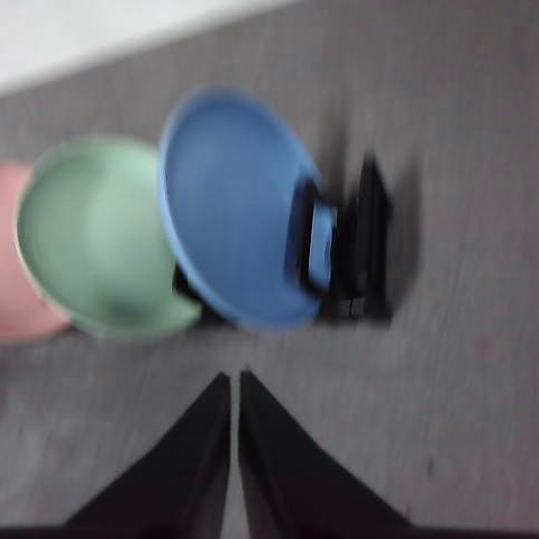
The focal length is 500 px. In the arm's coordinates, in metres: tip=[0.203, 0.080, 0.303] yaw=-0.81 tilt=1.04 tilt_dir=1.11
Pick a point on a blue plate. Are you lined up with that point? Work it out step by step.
Blue plate: at (237, 168)
Spot straight below the gripper: (448, 523)
Gap right in the image ≈ -0.087 m
Gap up in the image ≈ 0.248 m
Image right, in the arm's axes = (cos(yaw), sin(yaw)) = (cos(-0.81), sin(-0.81)) = (0.689, -0.724)
Image up, in the arm's axes = (-sin(yaw), cos(yaw)) = (0.724, 0.689)
Move = gap right × image right + gap up × image up = -0.087 × (0.689, -0.724) + 0.248 × (0.724, 0.689) = (0.120, 0.234) m
New position = tip + move = (0.203, 0.080) + (0.120, 0.234) = (0.323, 0.314) m
Distance to move = √(0.120² + 0.234²) = 0.263 m
Lined up (within 0.02 m)? 0.263 ≥ 0.02, so no
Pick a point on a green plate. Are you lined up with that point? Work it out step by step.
Green plate: at (94, 253)
Spot straight below the gripper: (448, 523)
Gap right in the image ≈ -0.248 m
Gap up in the image ≈ 0.229 m
Image right, in the arm's axes = (cos(yaw), sin(yaw)) = (cos(-0.81), sin(-0.81)) = (0.689, -0.724)
Image up, in the arm's axes = (-sin(yaw), cos(yaw)) = (0.724, 0.689)
Move = gap right × image right + gap up × image up = -0.248 × (0.689, -0.724) + 0.229 × (0.724, 0.689) = (-0.005, 0.337) m
New position = tip + move = (0.203, 0.080) + (-0.005, 0.337) = (0.198, 0.417) m
Distance to move = √((-0.005)² + 0.337²) = 0.337 m
Lined up (within 0.02 m)? 0.337 ≥ 0.02, so no
